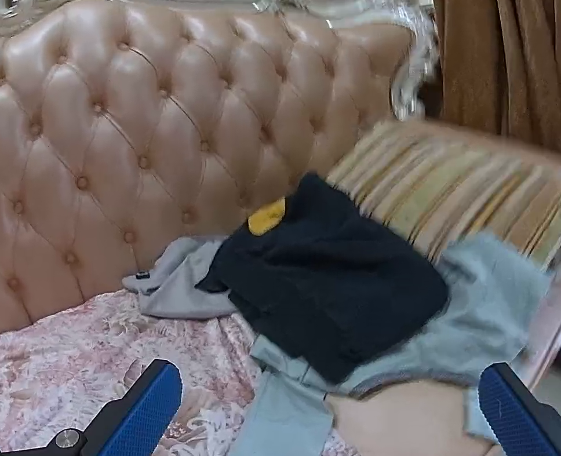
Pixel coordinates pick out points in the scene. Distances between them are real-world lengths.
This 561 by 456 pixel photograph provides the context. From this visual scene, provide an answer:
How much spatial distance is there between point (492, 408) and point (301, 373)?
1.187 feet

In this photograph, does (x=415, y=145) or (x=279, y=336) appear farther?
(x=415, y=145)

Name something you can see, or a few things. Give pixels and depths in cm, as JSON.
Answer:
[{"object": "striped cushion", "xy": [463, 196], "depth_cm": 54.1}, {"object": "pale green-grey garment", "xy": [475, 318], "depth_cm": 39.1}, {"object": "tufted beige backrest", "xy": [104, 138], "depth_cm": 61.4}, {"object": "dark navy garment", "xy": [336, 289], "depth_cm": 48.6}, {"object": "light grey garment", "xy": [185, 289], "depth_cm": 60.1}]

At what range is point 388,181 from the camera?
0.670 metres

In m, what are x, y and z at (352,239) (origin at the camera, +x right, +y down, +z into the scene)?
(0.111, 0.017, 0.544)

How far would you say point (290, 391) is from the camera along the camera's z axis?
1.355 feet

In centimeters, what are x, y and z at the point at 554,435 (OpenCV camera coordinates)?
(6.4, 4.9, 5.5)

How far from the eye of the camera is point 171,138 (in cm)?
68.6

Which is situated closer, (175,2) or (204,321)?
(204,321)

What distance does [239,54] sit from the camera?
0.716m

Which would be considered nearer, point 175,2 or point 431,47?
point 175,2

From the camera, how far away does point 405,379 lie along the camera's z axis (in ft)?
1.291

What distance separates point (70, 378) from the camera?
0.416 meters

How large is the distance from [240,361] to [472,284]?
13.04 inches

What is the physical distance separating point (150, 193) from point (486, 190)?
62.9 cm

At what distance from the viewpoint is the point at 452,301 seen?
428 millimetres

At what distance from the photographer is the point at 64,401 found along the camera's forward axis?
377mm

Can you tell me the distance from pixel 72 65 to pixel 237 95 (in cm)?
36.1
